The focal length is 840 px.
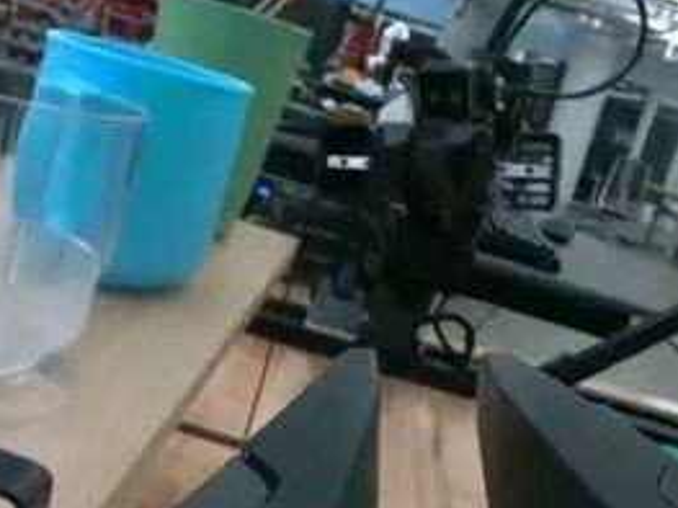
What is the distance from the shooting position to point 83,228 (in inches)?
8.67

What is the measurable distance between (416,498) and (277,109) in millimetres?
272

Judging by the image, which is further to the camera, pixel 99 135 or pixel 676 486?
pixel 99 135

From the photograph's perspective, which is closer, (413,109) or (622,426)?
(622,426)

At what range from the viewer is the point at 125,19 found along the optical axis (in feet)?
15.959

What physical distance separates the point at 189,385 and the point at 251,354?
0.446 metres

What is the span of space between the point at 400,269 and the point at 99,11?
14.934ft

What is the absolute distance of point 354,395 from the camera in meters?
0.090

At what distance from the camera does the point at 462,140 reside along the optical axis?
645 millimetres

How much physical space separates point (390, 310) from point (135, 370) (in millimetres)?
527

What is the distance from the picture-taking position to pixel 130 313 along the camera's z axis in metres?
0.320

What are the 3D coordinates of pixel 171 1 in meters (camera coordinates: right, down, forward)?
(-0.085, -0.128, 0.421)

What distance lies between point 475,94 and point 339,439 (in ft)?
1.730

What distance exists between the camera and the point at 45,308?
0.221 meters

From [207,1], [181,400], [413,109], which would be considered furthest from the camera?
[413,109]

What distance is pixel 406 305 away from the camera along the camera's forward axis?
0.783 meters

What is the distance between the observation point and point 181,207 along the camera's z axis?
1.102 feet

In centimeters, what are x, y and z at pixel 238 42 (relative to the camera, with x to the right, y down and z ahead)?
(-5.0, -10.6, 41.9)

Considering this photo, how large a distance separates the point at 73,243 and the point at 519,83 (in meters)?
0.456

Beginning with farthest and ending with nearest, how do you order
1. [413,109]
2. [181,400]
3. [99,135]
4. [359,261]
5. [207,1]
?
[359,261] > [413,109] > [207,1] > [181,400] > [99,135]

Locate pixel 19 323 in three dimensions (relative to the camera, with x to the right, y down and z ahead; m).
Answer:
(-0.083, 0.018, 0.217)

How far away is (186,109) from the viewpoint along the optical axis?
1.035 feet
